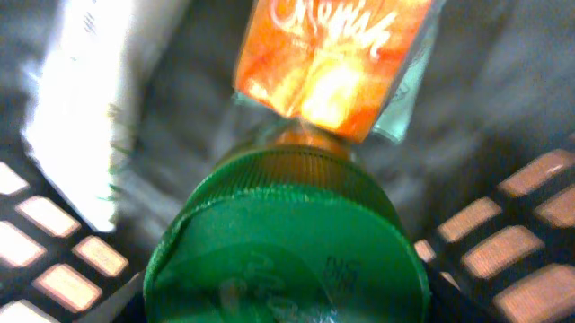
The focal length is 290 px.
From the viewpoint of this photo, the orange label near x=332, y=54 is 9.0 cm away.
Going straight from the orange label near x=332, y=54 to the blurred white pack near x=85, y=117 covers 10.4 cm.
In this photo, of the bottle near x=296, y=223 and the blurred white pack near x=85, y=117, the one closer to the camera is the bottle.
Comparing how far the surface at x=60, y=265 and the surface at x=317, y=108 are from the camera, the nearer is the surface at x=317, y=108.
